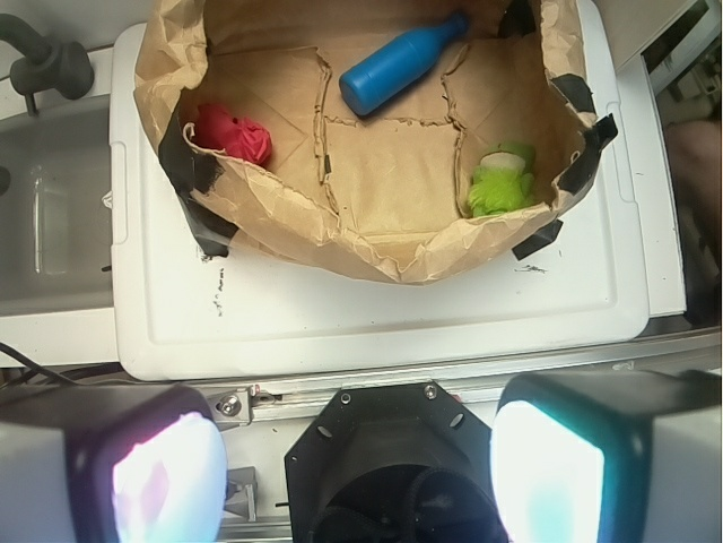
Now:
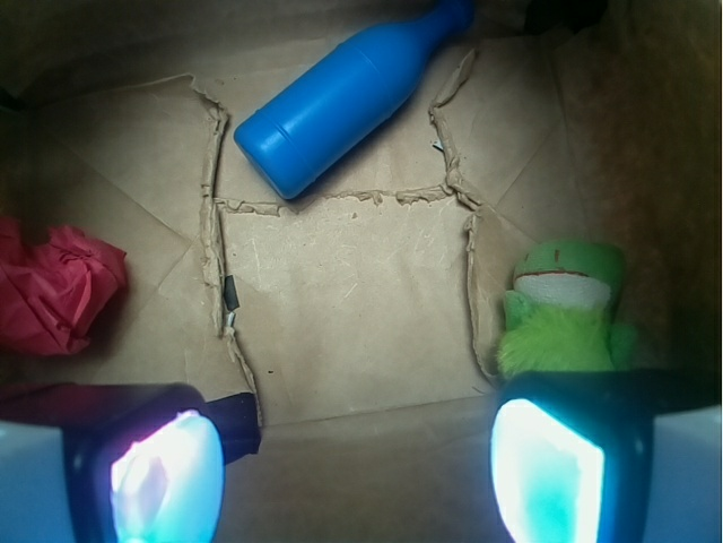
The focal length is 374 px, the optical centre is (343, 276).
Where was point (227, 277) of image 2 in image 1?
[326, 155]
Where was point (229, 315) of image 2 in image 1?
[326, 175]
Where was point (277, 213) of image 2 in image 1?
[354, 125]
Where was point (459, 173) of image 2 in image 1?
[455, 111]
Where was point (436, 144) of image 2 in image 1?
[444, 95]
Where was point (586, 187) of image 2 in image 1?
[525, 121]
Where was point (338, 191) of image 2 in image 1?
[388, 116]
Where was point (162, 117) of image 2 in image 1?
[294, 68]
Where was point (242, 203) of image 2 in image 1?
[336, 117]
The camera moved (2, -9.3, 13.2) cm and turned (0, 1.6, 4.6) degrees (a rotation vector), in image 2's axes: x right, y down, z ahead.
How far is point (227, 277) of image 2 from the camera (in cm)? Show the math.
Same point in image 1: (326, 155)
Lens distortion: small
With the camera's turn undone = (326, 155) rotated by (0, -1.6, -4.6) degrees = (306, 157)
Shift in y = 157 − 277 = -120 px
Pixels from centre = 157 − 276 = -119 px
Depth = (focal length × move down − pixels from centre × move ahead) ÷ shift = (374 × (-9.3) − (-119) × 13.2) ÷ (-120) = (-3478.2 − (-1570.8)) ÷ (-120) = -1907.4 ÷ (-120) = 15.9 cm
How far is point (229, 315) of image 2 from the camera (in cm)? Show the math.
Same point in image 1: (326, 175)
Lens distortion: small
With the camera's turn undone = (326, 175) rotated by (0, -1.6, -4.6) degrees = (307, 177)
Shift in y = 177 − 315 = -138 px
Pixels from centre = 177 − 276 = -99 px
Depth = (focal length × move down − pixels from centre × move ahead) ÷ shift = (374 × (-9.3) − (-99) × 13.2) ÷ (-138) = (-3478.2 − (-1306.8)) ÷ (-138) = -2171.4 ÷ (-138) = 15.7 cm
